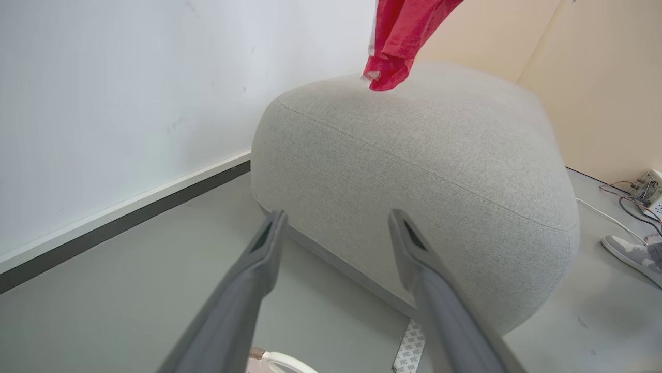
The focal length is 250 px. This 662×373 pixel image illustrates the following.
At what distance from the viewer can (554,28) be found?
110.7cm

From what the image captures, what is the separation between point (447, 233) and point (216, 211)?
1.825 ft

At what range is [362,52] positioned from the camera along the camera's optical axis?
1042mm

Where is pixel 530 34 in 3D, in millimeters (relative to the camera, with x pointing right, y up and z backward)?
(960, 788, -1150)

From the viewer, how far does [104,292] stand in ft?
1.46

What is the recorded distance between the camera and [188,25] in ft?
1.55

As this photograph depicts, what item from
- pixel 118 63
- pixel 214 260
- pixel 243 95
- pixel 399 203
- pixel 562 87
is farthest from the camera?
pixel 562 87

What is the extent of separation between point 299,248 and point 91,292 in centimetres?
40.5

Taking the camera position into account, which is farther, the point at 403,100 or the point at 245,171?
the point at 245,171

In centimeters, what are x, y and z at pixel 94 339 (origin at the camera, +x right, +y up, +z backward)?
(-38.3, -22.8, -38.5)

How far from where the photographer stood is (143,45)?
427 mm

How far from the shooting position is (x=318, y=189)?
42.8 centimetres

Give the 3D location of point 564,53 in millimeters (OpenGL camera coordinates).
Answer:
(1116, 695, -1135)

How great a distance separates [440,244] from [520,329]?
41.4 cm

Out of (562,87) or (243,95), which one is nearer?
(243,95)

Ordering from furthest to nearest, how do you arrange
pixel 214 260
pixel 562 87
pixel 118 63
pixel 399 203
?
pixel 562 87 > pixel 214 260 > pixel 118 63 > pixel 399 203

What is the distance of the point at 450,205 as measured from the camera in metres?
0.34

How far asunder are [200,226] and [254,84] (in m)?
0.40

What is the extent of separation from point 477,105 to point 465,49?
3.543 ft

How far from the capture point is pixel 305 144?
16.43 inches

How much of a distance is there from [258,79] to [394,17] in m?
0.45

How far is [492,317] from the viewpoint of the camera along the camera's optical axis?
1.184ft

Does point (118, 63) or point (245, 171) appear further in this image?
point (245, 171)
